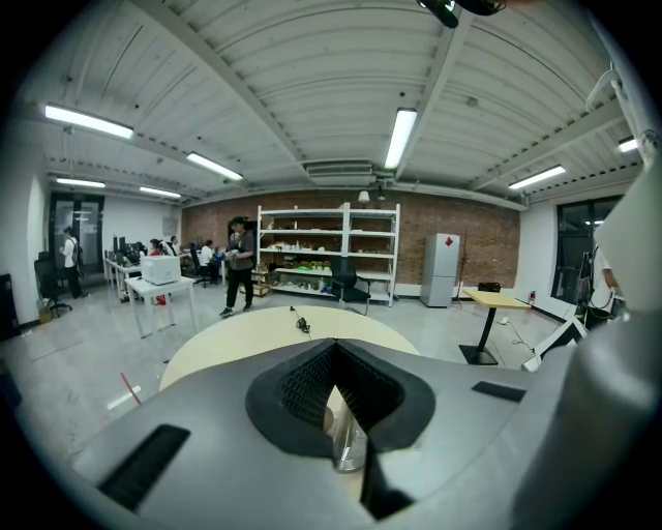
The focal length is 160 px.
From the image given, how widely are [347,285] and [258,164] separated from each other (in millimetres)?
3042

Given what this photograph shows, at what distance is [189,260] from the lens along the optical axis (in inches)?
141.95

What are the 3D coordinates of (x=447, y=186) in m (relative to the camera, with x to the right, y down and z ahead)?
(2.751, -1.843, 3.040)

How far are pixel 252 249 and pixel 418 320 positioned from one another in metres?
2.90

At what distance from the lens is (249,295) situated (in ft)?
8.09

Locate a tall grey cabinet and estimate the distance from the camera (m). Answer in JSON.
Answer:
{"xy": [442, 270], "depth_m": 2.708}

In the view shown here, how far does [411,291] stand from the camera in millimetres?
3346

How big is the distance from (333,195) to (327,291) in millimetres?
2193

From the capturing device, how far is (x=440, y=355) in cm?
144.1

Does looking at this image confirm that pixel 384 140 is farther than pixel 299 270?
No

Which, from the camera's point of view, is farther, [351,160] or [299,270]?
[299,270]

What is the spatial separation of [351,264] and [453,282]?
2.14 metres

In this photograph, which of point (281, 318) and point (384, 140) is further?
point (384, 140)

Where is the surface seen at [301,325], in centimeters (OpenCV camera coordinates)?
(-15.1, 30.1, 72.0)

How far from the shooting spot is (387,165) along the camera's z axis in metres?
2.10

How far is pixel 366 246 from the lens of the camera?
134.00 inches

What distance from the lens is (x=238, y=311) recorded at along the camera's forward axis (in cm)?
236.1

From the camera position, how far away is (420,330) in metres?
2.00

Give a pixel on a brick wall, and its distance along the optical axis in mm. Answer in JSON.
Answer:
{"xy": [476, 223], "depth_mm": 2907}
